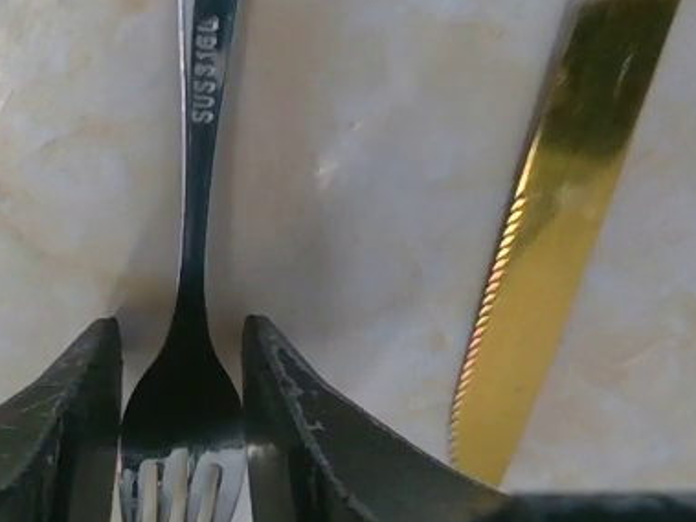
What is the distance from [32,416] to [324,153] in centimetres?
7.1

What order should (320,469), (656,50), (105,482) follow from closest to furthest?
(320,469)
(105,482)
(656,50)

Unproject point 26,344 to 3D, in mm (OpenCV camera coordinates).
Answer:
(-61, 16, 144)

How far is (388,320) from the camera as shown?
15.6 centimetres

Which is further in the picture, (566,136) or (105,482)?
(566,136)

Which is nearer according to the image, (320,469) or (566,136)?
(320,469)

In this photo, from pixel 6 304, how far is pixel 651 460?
0.13m

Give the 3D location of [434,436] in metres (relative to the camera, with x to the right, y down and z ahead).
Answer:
(0.016, 0.035, 0.168)

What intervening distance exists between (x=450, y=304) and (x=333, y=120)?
0.140 ft

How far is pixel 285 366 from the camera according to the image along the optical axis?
116 mm

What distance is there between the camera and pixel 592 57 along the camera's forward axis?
0.14 m

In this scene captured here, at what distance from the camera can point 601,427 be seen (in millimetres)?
173

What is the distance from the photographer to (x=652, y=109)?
5.83 inches

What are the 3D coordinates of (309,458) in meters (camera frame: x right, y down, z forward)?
(-0.004, 0.021, 0.085)

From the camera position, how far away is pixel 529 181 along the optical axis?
5.83 inches

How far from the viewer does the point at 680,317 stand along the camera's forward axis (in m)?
0.17

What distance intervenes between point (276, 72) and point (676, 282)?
86 millimetres

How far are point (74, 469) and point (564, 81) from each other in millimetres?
102

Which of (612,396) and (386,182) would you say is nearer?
(386,182)

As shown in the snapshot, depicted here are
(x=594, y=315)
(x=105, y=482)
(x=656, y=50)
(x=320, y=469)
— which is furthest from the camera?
(x=594, y=315)

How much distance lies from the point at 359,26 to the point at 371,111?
0.01 metres

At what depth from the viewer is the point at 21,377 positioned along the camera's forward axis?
0.15m

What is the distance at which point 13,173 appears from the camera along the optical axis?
0.13 metres
